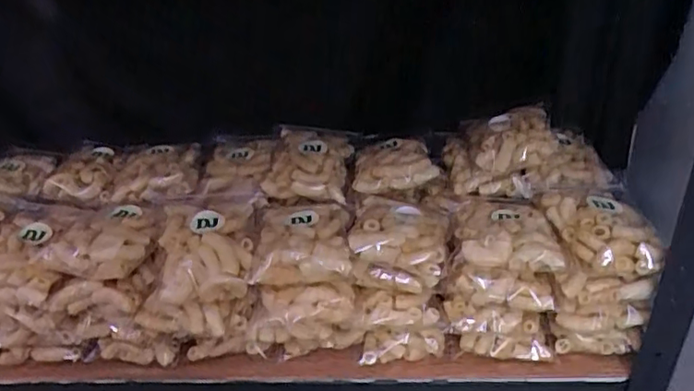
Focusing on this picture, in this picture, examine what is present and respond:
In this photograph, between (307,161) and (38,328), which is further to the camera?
(307,161)

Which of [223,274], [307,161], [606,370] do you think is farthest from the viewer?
[307,161]

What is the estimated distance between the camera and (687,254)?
43.4cm

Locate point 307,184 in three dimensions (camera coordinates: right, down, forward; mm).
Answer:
(-38, -10, 558)

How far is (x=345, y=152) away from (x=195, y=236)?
19.3 cm

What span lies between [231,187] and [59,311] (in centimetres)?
19.4

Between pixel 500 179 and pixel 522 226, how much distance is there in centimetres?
9.6

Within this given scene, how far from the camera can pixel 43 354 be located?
21.59 inches

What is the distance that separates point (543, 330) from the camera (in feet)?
1.672

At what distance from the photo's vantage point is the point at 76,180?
610 mm

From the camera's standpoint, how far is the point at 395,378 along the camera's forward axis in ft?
1.713

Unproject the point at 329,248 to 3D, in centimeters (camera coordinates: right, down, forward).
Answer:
(-1.4, 4.3, 46.6)

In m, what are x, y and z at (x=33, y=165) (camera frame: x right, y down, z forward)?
(-0.354, -0.034, 0.655)

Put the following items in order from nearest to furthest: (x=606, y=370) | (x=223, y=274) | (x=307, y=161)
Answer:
(x=223, y=274) → (x=606, y=370) → (x=307, y=161)

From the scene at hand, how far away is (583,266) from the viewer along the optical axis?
18.12 inches

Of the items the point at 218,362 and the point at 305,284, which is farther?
the point at 218,362

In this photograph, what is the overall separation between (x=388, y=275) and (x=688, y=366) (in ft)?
1.291

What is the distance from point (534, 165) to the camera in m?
0.548

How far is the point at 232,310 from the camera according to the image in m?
0.504

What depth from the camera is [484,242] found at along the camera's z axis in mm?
458

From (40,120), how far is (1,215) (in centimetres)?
68.7

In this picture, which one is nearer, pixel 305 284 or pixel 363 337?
pixel 305 284

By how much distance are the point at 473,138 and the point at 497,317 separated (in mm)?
203
